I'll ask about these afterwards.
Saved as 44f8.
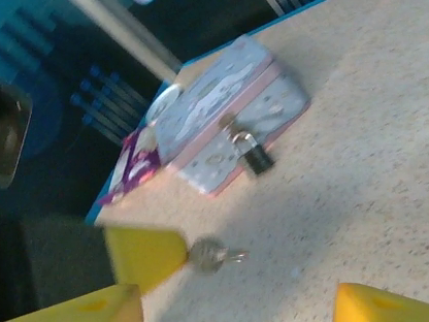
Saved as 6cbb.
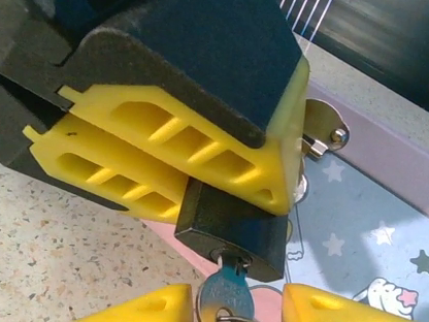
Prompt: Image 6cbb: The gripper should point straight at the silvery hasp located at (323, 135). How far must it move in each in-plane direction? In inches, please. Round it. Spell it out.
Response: one inch right, one inch up

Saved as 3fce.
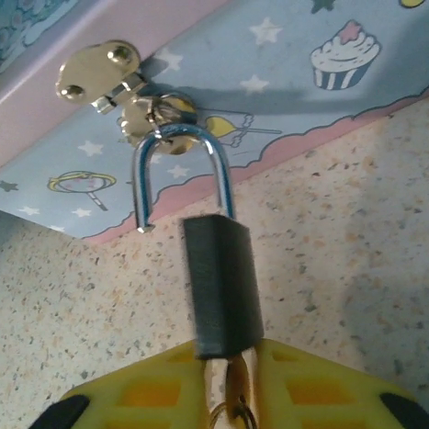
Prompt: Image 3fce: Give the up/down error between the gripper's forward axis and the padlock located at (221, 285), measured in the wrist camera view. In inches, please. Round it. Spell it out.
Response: one inch up

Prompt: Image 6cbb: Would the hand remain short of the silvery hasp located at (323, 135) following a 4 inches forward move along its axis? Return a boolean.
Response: false

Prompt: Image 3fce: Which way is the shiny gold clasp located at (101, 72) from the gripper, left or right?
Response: left

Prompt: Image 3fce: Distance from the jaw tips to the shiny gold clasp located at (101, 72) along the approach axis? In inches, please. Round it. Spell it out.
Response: one inch

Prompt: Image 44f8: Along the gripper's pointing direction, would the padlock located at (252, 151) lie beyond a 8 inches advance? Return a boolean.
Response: true

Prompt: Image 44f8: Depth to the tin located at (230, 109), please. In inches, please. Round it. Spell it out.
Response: seventeen inches

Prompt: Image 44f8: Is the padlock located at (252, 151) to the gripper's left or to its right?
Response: right

